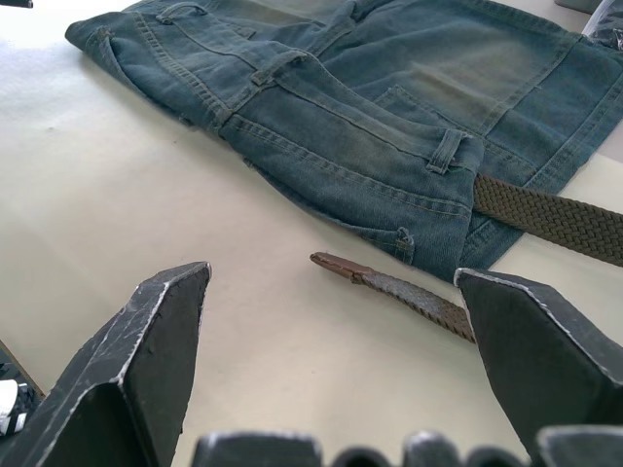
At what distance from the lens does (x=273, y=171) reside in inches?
10.76

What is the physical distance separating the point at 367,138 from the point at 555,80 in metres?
0.209

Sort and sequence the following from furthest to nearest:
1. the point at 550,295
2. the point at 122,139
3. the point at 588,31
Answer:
the point at 588,31
the point at 122,139
the point at 550,295

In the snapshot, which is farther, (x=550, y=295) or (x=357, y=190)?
(x=357, y=190)

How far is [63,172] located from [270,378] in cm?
22.6

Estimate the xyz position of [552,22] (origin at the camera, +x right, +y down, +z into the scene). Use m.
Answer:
(0.258, -0.228, 0.403)

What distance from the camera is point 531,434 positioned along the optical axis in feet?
0.239

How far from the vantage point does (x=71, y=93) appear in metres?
0.347

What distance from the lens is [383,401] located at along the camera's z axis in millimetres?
194

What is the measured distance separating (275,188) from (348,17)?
24.8 centimetres

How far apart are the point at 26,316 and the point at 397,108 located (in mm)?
307

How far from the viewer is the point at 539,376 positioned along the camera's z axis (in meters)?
0.070

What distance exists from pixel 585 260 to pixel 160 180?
30.0cm

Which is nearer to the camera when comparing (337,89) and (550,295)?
(550,295)

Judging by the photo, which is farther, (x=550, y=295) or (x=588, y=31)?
(x=588, y=31)

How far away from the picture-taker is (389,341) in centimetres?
21.2

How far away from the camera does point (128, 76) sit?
34.6 centimetres

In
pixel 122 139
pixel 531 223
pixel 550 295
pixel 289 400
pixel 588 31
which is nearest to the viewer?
pixel 550 295

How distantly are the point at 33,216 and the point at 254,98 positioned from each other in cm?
18.3

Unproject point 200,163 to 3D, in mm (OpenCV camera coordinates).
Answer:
(-86, -55, 296)

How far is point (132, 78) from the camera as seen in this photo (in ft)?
1.124

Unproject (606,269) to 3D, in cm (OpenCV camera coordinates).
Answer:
(19.0, 2.2, 24.3)

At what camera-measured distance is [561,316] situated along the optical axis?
68 mm
